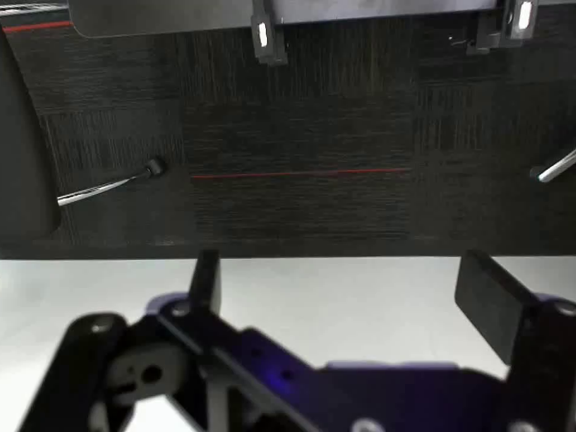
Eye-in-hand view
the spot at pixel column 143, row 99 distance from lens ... 121.3 cm.
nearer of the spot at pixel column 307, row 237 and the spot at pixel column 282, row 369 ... The spot at pixel column 282, row 369.
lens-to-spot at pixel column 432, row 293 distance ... 99.3 cm.
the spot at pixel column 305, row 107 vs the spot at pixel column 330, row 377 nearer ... The spot at pixel column 330, row 377.
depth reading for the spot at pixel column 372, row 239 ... 127.0 cm.
